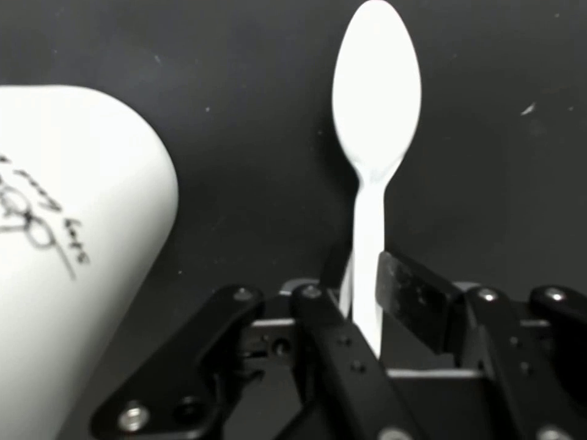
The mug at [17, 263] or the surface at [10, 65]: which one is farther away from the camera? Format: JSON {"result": "surface at [10, 65]"}
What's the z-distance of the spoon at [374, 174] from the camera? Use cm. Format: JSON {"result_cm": 14.4}
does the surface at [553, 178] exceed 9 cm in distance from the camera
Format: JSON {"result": true}
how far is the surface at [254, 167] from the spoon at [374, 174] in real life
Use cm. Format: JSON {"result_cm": 4.2}
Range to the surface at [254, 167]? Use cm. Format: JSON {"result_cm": 15.7}
